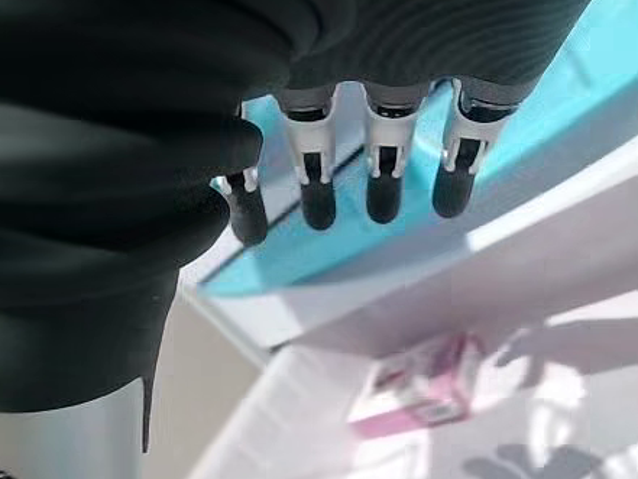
**Estimate depth: the point at (356, 350).**
Around 32.7 centimetres.

**What's the depth to the point at (630, 103)?**
Around 13.7 centimetres.

**Depth estimate for the point at (494, 200), please.**
Around 17.9 centimetres.

**Would the point at (378, 472) be more than 17 centimetres from the camera in this shot? (Y/N)**
Y.

**Camera distance of the point at (577, 128)?**
Around 14.8 centimetres.

**Estimate the distance from the camera to the point at (498, 191).**
Around 17.6 centimetres.

**Estimate how far the point at (498, 191) lies from the point at (494, 200) in the physical scene.**
Around 0.4 centimetres.

**how far away is the point at (595, 159) from the camera in this shot**
Around 15.1 centimetres.

